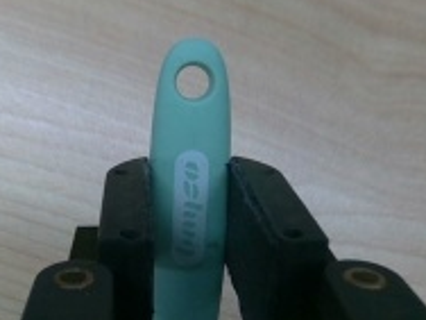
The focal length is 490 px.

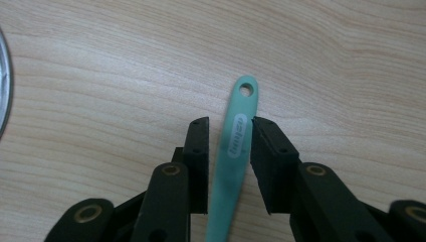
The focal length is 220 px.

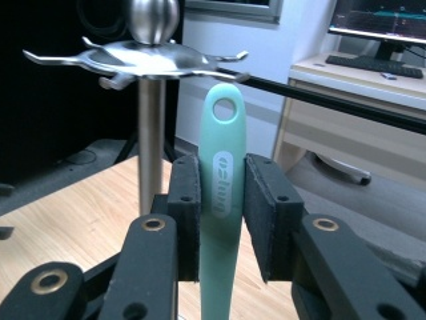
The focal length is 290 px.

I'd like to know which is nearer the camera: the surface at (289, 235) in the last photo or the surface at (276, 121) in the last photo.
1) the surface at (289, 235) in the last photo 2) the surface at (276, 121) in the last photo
1)
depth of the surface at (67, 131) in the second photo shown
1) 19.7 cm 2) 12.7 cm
2)
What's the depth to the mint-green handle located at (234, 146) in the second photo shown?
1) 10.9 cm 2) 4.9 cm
1)
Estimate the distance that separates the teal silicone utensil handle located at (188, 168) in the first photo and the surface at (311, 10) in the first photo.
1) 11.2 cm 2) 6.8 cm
1)
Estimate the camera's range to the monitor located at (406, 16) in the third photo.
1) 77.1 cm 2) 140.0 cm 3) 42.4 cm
2)
